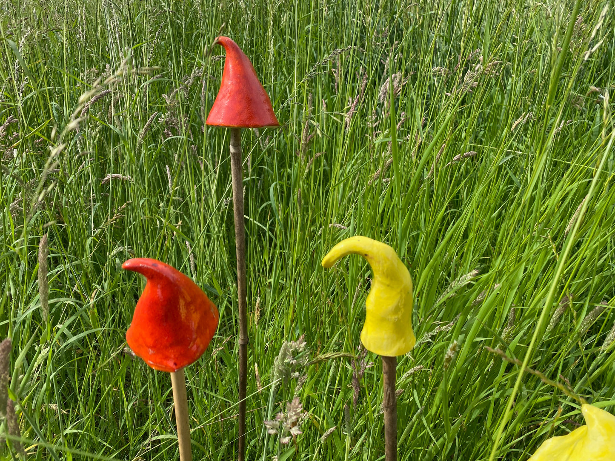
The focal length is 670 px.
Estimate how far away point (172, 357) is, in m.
0.599
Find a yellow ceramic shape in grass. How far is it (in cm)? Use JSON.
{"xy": [382, 296], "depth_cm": 55.0}
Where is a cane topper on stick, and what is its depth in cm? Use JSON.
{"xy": [240, 93], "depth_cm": 69.8}
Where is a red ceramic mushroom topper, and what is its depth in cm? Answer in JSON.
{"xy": [170, 317], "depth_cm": 59.6}
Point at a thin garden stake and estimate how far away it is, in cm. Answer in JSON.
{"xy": [240, 278], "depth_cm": 78.9}
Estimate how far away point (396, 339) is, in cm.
55.6
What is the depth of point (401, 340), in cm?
55.8
